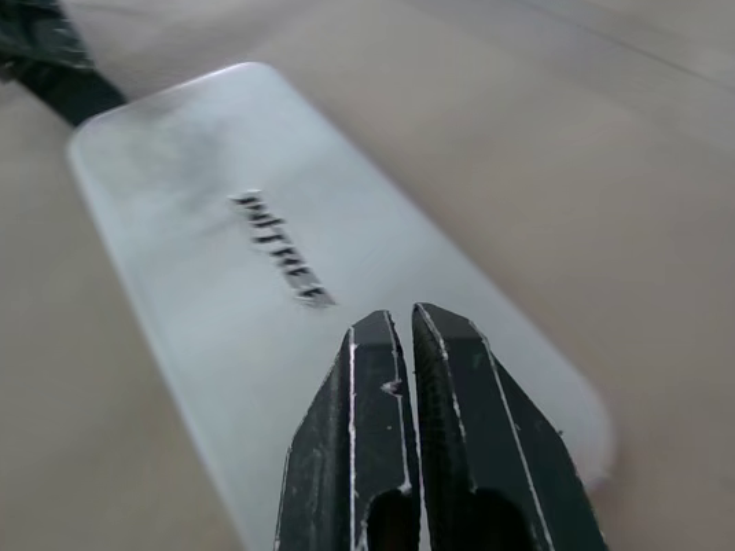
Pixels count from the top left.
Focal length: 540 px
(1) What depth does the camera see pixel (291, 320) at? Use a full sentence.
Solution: The camera depth at pixel (291, 320) is 13.8 centimeters.
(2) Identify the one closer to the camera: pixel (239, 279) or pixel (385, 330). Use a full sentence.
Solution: Of pixel (239, 279) and pixel (385, 330), the one in front from the camera's view is pixel (385, 330).
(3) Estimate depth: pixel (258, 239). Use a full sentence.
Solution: From the lens, pixel (258, 239) is about 15.6 centimeters away.
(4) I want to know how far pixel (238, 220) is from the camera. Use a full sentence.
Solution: Pixel (238, 220) sits 16.3 centimeters from the camera.
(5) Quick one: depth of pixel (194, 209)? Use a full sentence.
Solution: Pixel (194, 209) appears at a camera distance of 17.0 centimeters.
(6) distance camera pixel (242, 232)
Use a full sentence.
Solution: The distance between the camera and pixel (242, 232) comes out to 15.9 centimeters.
